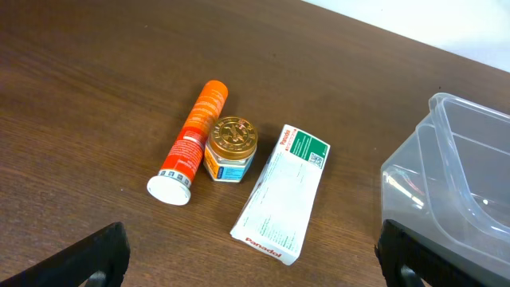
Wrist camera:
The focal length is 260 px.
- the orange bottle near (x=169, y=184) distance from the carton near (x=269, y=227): 3.3 inches
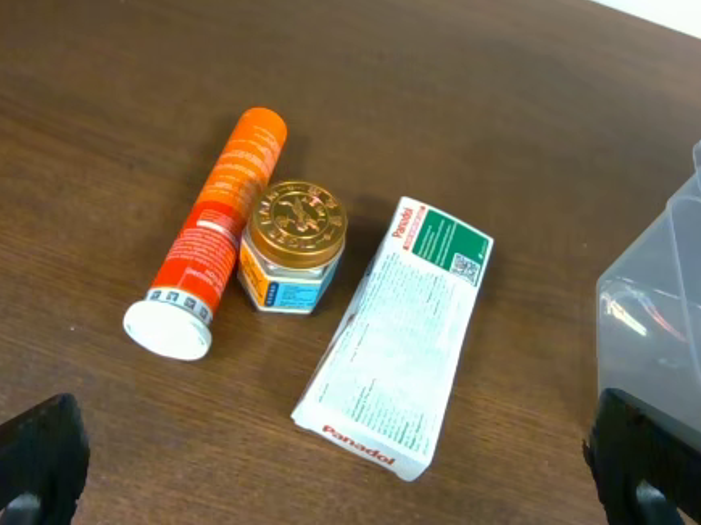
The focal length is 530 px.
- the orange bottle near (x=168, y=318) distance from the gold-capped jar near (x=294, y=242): 2.2 inches
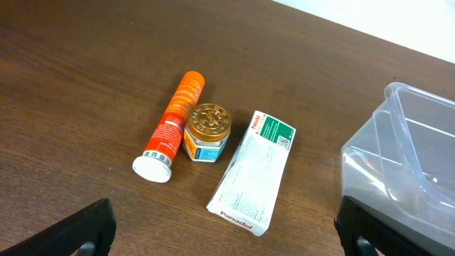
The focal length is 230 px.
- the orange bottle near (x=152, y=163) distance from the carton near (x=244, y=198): 3.3 inches
